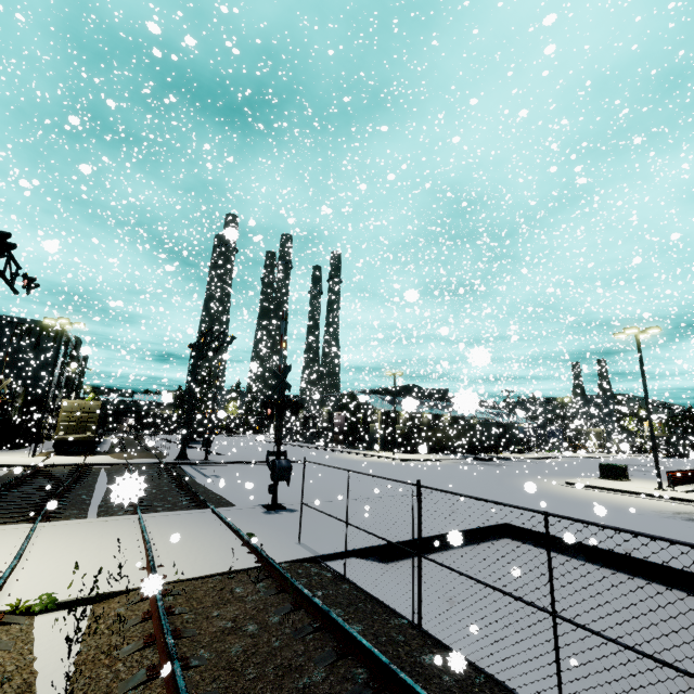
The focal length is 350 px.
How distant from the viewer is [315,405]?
6019 centimetres

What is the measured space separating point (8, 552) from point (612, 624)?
12.1m

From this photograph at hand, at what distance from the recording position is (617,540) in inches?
396

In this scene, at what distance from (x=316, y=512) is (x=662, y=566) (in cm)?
930

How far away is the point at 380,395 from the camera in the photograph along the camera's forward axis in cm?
5316

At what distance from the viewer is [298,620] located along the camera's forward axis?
17.2 feet

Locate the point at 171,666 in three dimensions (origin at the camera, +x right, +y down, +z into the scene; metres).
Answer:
(-1.95, 3.55, 3.86)

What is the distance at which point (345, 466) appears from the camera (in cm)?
2883

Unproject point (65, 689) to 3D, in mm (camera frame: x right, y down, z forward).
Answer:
(-2910, 3537, 3588)

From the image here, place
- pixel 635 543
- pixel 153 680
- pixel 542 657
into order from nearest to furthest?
1. pixel 153 680
2. pixel 542 657
3. pixel 635 543

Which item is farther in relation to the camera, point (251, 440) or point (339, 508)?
point (251, 440)

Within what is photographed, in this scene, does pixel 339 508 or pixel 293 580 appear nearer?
pixel 293 580

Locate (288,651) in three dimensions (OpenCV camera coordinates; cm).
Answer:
(-76, 397, 452)

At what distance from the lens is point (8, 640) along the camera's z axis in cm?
463

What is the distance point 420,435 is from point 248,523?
41.9m

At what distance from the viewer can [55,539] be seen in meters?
8.20

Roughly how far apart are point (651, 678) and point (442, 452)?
169ft

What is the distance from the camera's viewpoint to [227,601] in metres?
5.77

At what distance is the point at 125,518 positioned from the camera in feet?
33.1

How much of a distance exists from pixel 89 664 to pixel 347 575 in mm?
4458

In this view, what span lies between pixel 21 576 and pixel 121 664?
12.3 ft

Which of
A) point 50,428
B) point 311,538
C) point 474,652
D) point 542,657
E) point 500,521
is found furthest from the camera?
point 50,428
